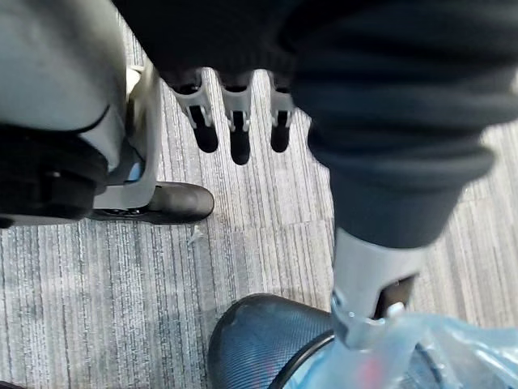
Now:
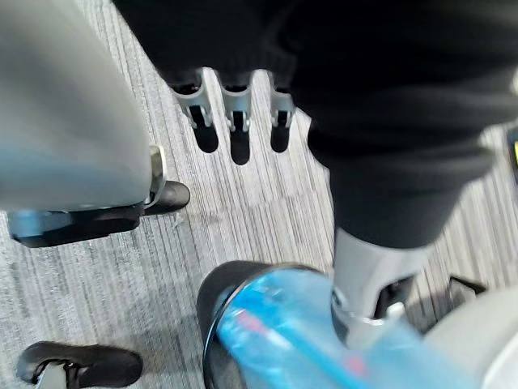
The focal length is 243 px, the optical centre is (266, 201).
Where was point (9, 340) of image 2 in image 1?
out of view
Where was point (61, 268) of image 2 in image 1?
[39, 283]
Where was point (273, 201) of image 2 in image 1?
[311, 221]
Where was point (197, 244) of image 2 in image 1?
[216, 267]
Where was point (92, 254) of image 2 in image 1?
[82, 268]
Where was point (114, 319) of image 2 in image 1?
[96, 360]
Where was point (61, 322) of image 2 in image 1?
[25, 356]
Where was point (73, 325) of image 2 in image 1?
[40, 362]
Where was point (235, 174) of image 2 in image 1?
[268, 184]
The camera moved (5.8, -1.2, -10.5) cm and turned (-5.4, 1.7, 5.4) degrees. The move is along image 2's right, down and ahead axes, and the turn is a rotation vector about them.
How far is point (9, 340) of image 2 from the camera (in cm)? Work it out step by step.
Same point in image 1: out of view, so can't triangulate
Estimated depth ≈ 38.7 cm
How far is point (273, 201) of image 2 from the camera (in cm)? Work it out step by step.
Same point in image 1: (311, 221)
Lens distortion: small
With the camera's turn undone = (311, 221) rotated by (5.4, -1.7, -5.4) degrees = (304, 194)
Shift in x = 304 - 273 = 31 px
Pixels from centre = 304 - 266 = 38 px
Depth = (focal length * move right - pixels from centre * move ahead) / shift = (243 * 5.8 - 38 * (-10.5)) / 31 = (1409.4 - (-399)) / 31 = 1808.4 / 31 = 58.3 cm
